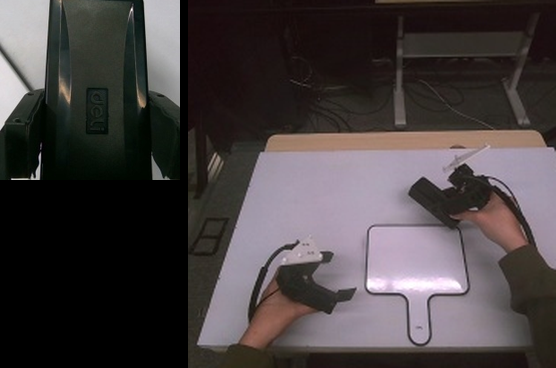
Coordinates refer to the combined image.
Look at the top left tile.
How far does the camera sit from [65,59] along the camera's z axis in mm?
80

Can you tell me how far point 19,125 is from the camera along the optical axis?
0.195 ft

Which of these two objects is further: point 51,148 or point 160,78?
point 160,78

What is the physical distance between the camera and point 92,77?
0.079 meters

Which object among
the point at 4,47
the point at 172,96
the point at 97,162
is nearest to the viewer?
the point at 97,162

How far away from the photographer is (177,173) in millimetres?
69

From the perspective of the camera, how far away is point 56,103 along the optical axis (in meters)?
0.077

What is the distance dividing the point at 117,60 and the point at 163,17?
0.150 m

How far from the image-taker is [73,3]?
8.5 centimetres

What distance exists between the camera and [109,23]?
84 mm

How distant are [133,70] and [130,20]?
0.074ft

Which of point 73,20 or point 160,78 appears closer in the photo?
point 73,20

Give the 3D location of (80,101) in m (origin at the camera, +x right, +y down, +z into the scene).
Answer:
(-0.004, 0.005, 0.077)

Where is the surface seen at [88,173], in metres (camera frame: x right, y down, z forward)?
(-0.001, 0.031, 0.072)

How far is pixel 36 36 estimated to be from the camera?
198 millimetres

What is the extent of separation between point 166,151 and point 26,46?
166 millimetres

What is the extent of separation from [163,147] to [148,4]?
0.180 meters
